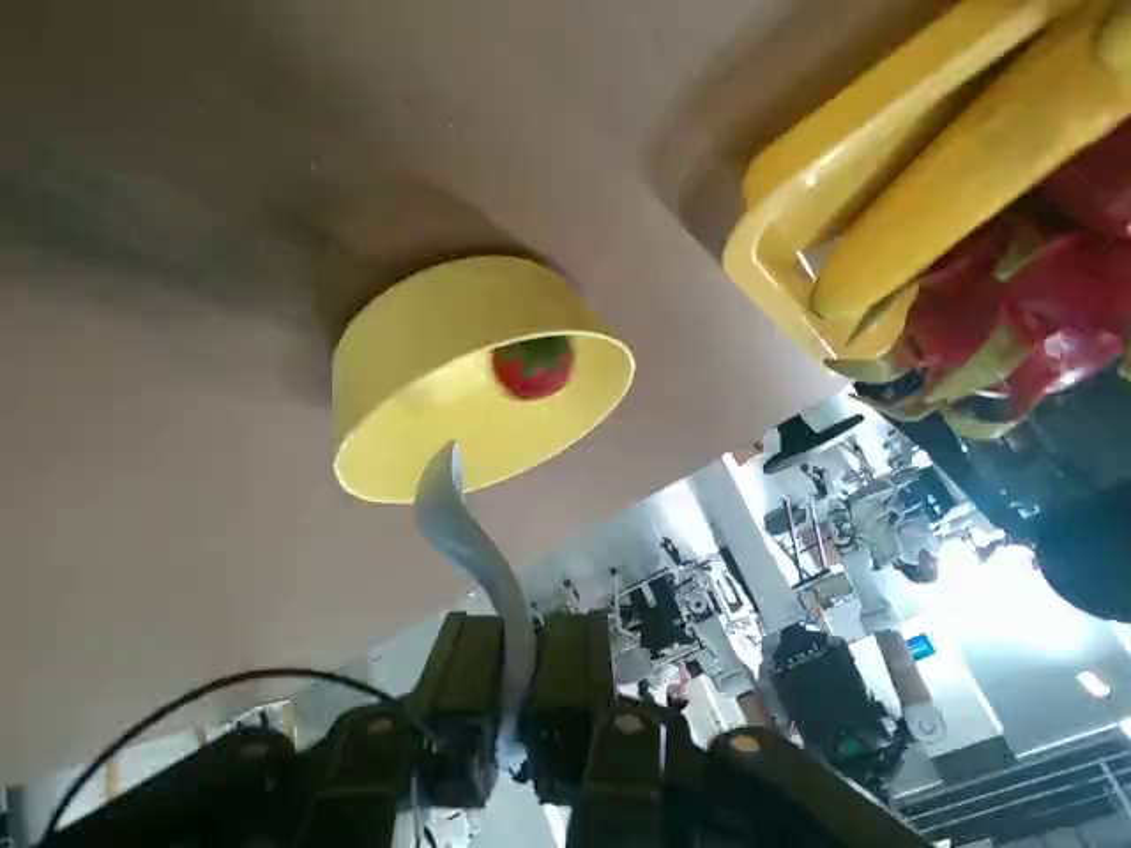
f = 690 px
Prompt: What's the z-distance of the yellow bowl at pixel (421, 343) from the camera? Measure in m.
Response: about 0.213m

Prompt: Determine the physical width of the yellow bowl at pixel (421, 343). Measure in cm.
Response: about 9.6cm

